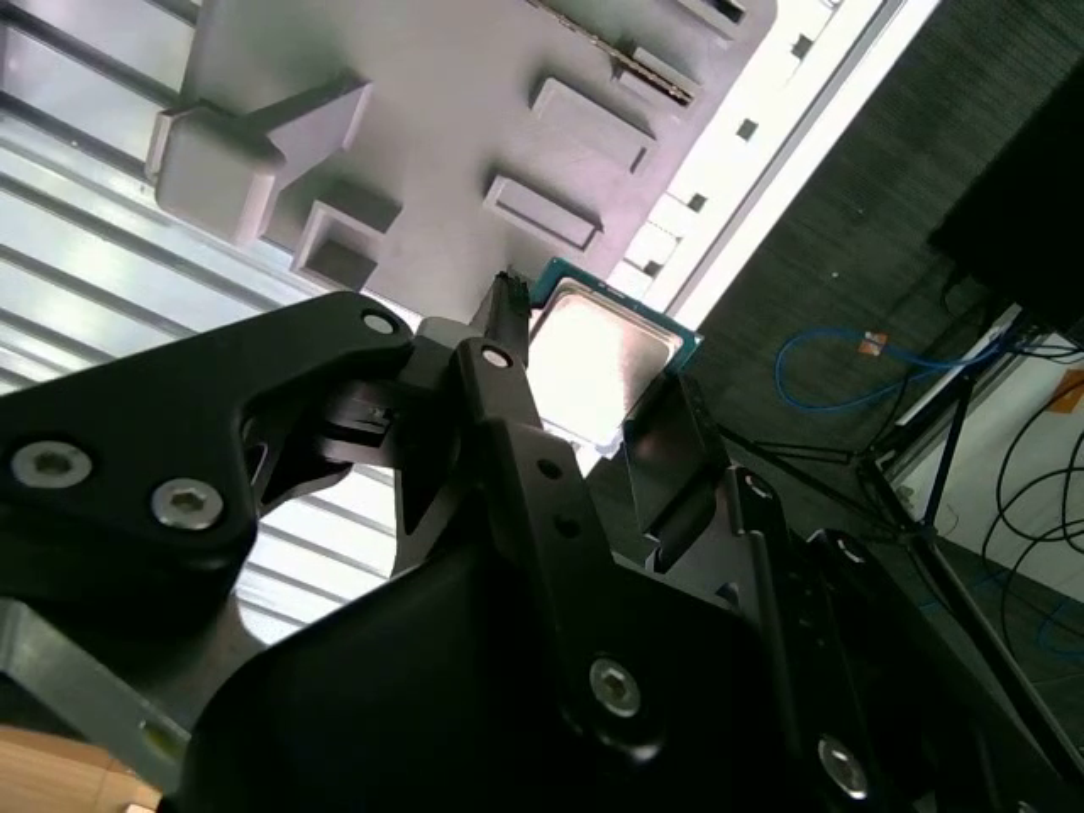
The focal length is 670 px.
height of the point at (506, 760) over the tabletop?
Its height is 0.295 meters.
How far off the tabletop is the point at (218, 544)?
Its height is 0.283 meters.
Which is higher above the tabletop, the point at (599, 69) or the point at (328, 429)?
The point at (328, 429) is higher.
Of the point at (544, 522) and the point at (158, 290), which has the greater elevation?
The point at (544, 522) is higher.
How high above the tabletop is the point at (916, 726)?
Its height is 0.272 meters.
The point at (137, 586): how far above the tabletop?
Its height is 0.287 meters.
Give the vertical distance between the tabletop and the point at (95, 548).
It's 0.286 meters up.
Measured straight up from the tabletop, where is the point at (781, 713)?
Its height is 0.283 meters.
